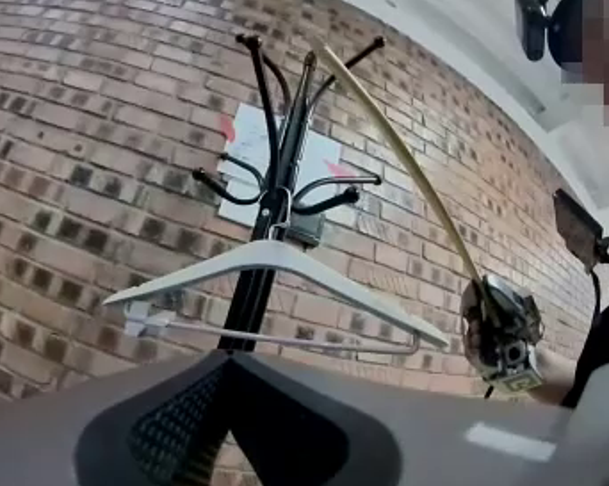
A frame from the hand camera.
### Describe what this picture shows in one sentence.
A pale clothes hanger hangs on a black coat rack in front of a brick wall with papers on it, while a hand-held device with a long, curved, yellowish strip is held up at the right.

### Which sits closer to the camera, point <82, 113> or point <138, 312>, in this frame?
Point <138, 312>, I think.

### Depth of point <129, 152> from the viewer? In centimeters, please.
I'd estimate 48.8cm.

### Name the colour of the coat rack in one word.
Black

### 20cm — is the black coat rack at <275, 130> closer than that to the camera? (yes/no)
no

### Determine whether point <187, 203> or point <358, 136> is closer to the camera.
That's point <187, 203>.

